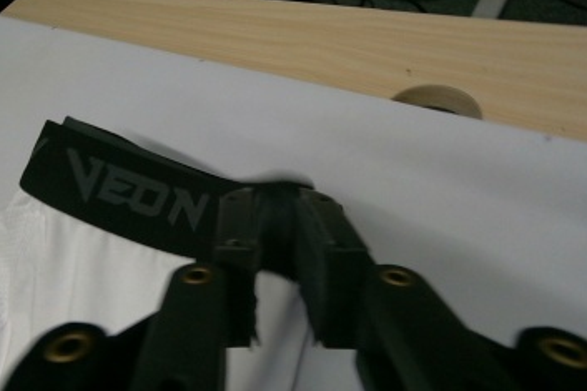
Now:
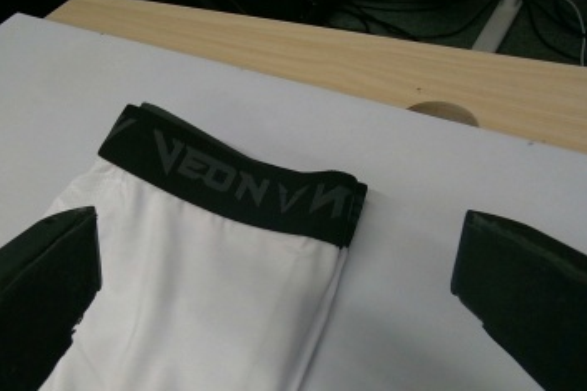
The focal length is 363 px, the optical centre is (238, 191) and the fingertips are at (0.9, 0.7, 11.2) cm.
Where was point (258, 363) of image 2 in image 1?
out of view
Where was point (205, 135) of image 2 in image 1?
[134, 147]
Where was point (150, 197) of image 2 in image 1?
[71, 231]
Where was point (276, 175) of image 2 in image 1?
[217, 187]
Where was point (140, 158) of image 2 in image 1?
[55, 186]
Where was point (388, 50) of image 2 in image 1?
[373, 25]
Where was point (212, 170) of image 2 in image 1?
[139, 191]
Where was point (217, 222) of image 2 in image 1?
[147, 255]
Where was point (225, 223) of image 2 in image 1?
[157, 256]
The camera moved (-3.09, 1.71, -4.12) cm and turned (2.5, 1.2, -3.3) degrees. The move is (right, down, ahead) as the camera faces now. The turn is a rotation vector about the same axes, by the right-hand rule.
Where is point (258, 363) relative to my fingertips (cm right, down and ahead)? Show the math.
In image 1: out of view, so can't triangulate
Depth by eye ≈ 16.0 cm
Right of the camera = (x − centre x) × depth ÷ focal length = (258 − 238) × 16.0 ÷ 363 = 0.9 cm
Down from the camera = (y − centre y) × depth ÷ focal length = (363 − 191) × 16.0 ÷ 363 = 7.6 cm
From the fingertips = (right, down, depth) − fingertips = (0.9, 7.6, 16.0) − (0.9, 0.7, 11.2) = (0.0, 6.9, 4.8) cm
Between the fingers? no
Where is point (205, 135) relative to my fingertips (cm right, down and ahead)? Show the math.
In image 1: (134, 147)
Lens distortion: small
Corrected for the turn = (134, 147) rotated by (-2.5, -1.2, 3.3) degrees = (128, 157)
Disparity in x = 128 − 205 = -77 px
Pixels from centre = 128 − 238 = -110 px
Depth = (focal length × move right − pixels from centre × move ahead) ÷ disparity = (363 × (-3.09) − (-110) × (-4.12)) ÷ (-77) = (-1121.67 − 453.2) ÷ (-77) = -1574.87 ÷ (-77) = 20.5 cm
Right of the camera = (x − centre x) × depth ÷ focal length = (205 − 238) × 20.5 ÷ 363 = -1.9 cm
Down from the camera = (y − centre y) × depth ÷ focal length = (135 − 191) × 20.5 ÷ 363 = -3.2 cm
From the fingertips = (right, down, depth) − fingertips = (-1.9, -3.2, 20.5) − (0.9, 0.7, 11.2) = (-2.8, -3.9, 9.3) cm
Between the fingers? no
